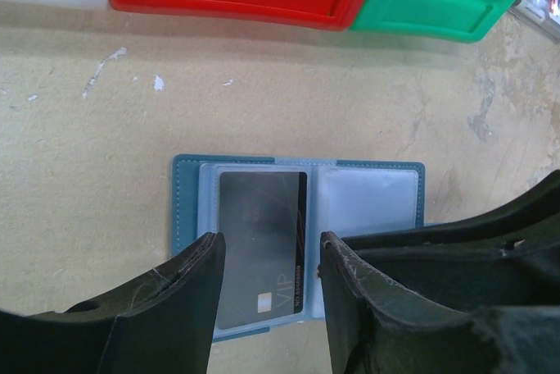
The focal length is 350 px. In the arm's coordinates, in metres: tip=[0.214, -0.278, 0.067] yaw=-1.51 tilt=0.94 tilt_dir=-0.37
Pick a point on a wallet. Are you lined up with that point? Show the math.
Wallet: at (186, 202)
Where the gripper would land if lowered straight down: (230, 226)
Error right in the image ~ -0.022 m
Error up in the image ~ 0.013 m
Image right, in the arm's axes = (cos(yaw), sin(yaw)) = (cos(-1.51), sin(-1.51)) = (0.061, -0.998)
Image up, in the arm's axes = (-sin(yaw), cos(yaw)) = (0.998, 0.061)
Move = error right * image right + error up * image up = -0.022 * (0.061, -0.998) + 0.013 * (0.998, 0.061) = (0.012, 0.023) m
Goal = tip + move = (0.214, -0.278) + (0.012, 0.023) = (0.226, -0.255) m
Length of the move = sqrt(0.012**2 + 0.023**2) = 0.026 m
Lined up (within 0.02 m)? 0.026 >= 0.02, so no
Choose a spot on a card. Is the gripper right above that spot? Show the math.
Card: at (260, 234)
Where the gripper would land if lowered straight down: (230, 226)
Error right in the image ~ 0.018 m
Error up in the image ~ -0.006 m
Image right, in the arm's axes = (cos(yaw), sin(yaw)) = (cos(-1.51), sin(-1.51)) = (0.061, -0.998)
Image up, in the arm's axes = (-sin(yaw), cos(yaw)) = (0.998, 0.061)
Move = error right * image right + error up * image up = 0.018 * (0.061, -0.998) + (-0.006) * (0.998, 0.061) = (-0.005, -0.018) m
Goal = tip + move = (0.214, -0.278) + (-0.005, -0.018) = (0.209, -0.296) m
Length of the move = sqrt((-0.005)**2 + (-0.018)**2) = 0.019 m
Lined up (within 0.02 m)? 0.019 < 0.02, so yes
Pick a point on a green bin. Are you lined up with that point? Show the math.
Green bin: at (436, 9)
Where the gripper would land if lowered straight down: (230, 226)
Error right in the image ~ 0.116 m
Error up in the image ~ 0.129 m
Image right, in the arm's axes = (cos(yaw), sin(yaw)) = (cos(-1.51), sin(-1.51)) = (0.061, -0.998)
Image up, in the arm's axes = (-sin(yaw), cos(yaw)) = (0.998, 0.061)
Move = error right * image right + error up * image up = 0.116 * (0.061, -0.998) + 0.129 * (0.998, 0.061) = (0.136, -0.108) m
Goal = tip + move = (0.214, -0.278) + (0.136, -0.108) = (0.350, -0.386) m
Length of the move = sqrt(0.136**2 + (-0.108)**2) = 0.174 m
Lined up (within 0.02 m)? 0.174 >= 0.02, so no
